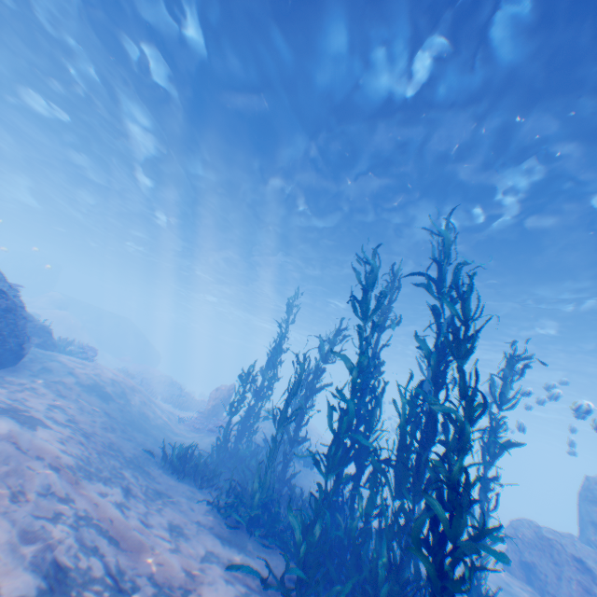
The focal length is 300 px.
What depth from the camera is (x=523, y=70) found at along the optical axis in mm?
7871

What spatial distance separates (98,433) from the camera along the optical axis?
25.2 feet

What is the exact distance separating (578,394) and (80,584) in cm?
3869

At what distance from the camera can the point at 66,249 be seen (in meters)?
44.3

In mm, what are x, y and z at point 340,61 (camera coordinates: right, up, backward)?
(1269, 7257, -9125)

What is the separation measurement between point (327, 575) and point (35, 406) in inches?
289

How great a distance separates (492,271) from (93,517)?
18.3m

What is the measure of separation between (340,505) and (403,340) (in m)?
25.3

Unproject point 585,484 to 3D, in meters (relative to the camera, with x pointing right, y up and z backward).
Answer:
(11.83, -7.68, -12.31)

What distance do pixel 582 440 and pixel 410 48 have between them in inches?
2471

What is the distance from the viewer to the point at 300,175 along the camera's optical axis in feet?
46.4

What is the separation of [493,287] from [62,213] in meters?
38.2

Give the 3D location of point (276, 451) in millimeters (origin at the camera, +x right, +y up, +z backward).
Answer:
(-549, -3841, -7473)

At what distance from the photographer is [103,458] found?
6.54 meters

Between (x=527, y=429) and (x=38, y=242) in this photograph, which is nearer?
(x=38, y=242)

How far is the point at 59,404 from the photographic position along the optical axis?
799 centimetres

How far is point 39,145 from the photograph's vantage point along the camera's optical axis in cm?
1955

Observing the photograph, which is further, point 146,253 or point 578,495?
point 146,253

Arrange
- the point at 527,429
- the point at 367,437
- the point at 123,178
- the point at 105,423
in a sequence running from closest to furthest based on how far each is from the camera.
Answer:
the point at 367,437 < the point at 105,423 < the point at 123,178 < the point at 527,429

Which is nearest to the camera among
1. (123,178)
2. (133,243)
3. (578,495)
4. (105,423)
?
(105,423)

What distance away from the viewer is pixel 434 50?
26.7 ft

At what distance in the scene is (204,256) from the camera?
28141mm

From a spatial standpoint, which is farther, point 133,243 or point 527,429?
point 527,429
